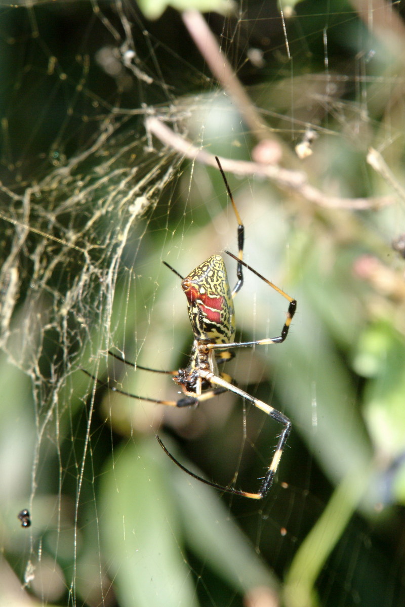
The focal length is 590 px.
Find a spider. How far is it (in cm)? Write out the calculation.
Position in the image: (216, 348)
Endpoints: (216, 158), (226, 491)
Size in pixels = √((226 - 216)² + (491 - 158)²) = 333 px
Physical size ≈ 7.5 cm
Distance from the camera = focal length × physical size / size in pixels = 590 × 7.5 / 333 = 13.3 cm
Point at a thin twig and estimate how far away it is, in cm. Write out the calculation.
Position in the image: (261, 170)
Endpoints: (147, 130), (391, 203)
Size in pixels = √((391 - 147)² + (203 - 130)²) = 255 px
Physical size ≈ 6.4 cm
Distance from the camera = focal length × physical size / size in pixels = 590 × 6.4 / 255 = 14.8 cm
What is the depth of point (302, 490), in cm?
17.5
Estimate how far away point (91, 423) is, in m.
0.156
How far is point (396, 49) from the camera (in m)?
0.167
